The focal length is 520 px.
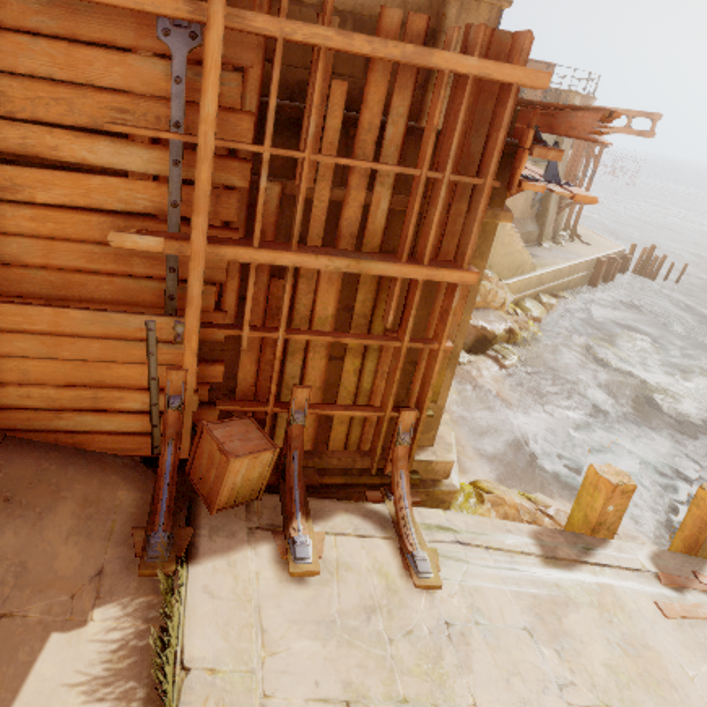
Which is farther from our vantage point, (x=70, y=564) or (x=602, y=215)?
(x=602, y=215)

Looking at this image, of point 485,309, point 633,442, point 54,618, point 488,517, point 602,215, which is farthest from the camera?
point 602,215

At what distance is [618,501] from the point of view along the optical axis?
6903 millimetres

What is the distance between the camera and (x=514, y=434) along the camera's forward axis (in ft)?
43.2

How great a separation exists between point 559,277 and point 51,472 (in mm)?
21890

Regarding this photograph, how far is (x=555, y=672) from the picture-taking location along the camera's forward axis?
506 cm

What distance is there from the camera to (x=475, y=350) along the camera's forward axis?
16.0m

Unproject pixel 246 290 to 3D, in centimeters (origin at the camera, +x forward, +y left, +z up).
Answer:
(500, 106, 64)

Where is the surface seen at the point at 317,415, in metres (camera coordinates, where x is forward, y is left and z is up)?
(5.94, 0.42, -0.66)

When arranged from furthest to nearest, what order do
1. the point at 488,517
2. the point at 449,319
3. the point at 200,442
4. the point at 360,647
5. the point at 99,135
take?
the point at 488,517, the point at 449,319, the point at 200,442, the point at 360,647, the point at 99,135

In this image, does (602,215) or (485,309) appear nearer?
(485,309)

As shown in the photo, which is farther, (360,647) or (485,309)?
(485,309)

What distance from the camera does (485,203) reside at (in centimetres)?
515

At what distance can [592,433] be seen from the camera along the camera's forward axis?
577 inches

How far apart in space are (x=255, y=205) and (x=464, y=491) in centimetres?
482

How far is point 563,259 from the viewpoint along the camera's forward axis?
23.7 meters

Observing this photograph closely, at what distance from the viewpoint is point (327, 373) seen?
5830 millimetres

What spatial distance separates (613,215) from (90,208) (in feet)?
217

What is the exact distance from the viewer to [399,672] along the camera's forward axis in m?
4.44

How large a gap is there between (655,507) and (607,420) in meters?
3.32

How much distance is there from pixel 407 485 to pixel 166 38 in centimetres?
494

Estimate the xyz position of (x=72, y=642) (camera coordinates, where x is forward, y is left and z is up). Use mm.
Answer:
(3690, 1945, -1966)

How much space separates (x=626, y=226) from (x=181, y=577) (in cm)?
5951
